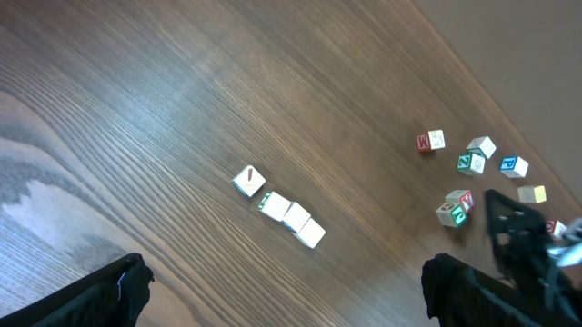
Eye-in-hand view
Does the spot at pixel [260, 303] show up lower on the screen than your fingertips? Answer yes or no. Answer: Yes
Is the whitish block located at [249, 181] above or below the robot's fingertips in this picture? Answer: Above
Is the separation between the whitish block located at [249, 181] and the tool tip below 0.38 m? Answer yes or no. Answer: Yes
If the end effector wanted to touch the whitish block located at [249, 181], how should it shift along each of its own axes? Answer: Left: 0.054 m, down: 0.115 m, forward: 0.262 m
